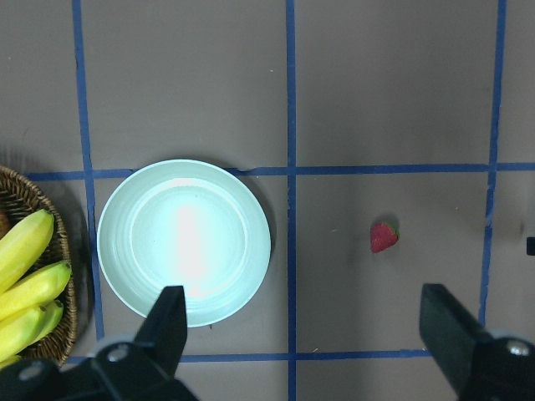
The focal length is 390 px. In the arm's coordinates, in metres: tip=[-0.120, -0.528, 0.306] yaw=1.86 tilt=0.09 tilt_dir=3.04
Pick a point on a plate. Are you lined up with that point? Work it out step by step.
Plate: pixel (180, 223)
Where the gripper would land: (281, 199)
Error right in the image ≈ -0.119 m
Error up in the image ≈ -0.026 m
Image right, in the arm's axes = (cos(yaw), sin(yaw)) = (cos(1.86), sin(1.86)) = (-0.285, 0.958)
Image up, in the arm's axes = (-sin(yaw), cos(yaw)) = (-0.958, -0.285)
Move = error right × image right + error up × image up = -0.119 × (-0.285, 0.958) + (-0.026) × (-0.958, -0.285) = (0.059, -0.107) m
New position = tip + move = (-0.120, -0.528) + (0.059, -0.107) = (-0.061, -0.635) m
Length of the move = √(0.059² + (-0.107)²) = 0.122 m
Lined up (within 0.02 m)? 0.122 ≥ 0.02, so no
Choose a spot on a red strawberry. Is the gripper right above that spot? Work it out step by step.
Red strawberry: pixel (383, 234)
Where the gripper would land: (281, 199)
Error right in the image ≈ 0.118 m
Error up in the image ≈ -0.040 m
Image right, in the arm's axes = (cos(yaw), sin(yaw)) = (cos(1.86), sin(1.86)) = (-0.285, 0.958)
Image up, in the arm's axes = (-sin(yaw), cos(yaw)) = (-0.958, -0.285)
Move = error right × image right + error up × image up = 0.118 × (-0.285, 0.958) + (-0.040) × (-0.958, -0.285) = (0.005, 0.124) m
New position = tip + move = (-0.120, -0.528) + (0.005, 0.124) = (-0.115, -0.404) m
Length of the move = √(0.005² + 0.124²) = 0.124 m
Lined up (within 0.02 m)? 0.124 ≥ 0.02, so no
